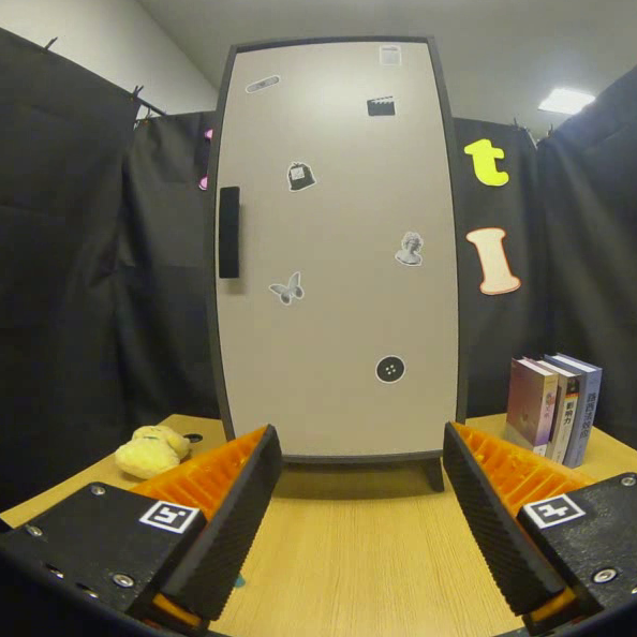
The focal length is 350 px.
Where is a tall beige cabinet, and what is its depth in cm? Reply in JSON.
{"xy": [336, 247], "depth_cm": 47.1}
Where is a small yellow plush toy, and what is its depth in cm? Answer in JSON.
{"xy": [152, 450], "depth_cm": 45.6}
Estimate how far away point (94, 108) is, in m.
0.922
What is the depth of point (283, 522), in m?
0.407
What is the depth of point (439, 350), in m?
0.475
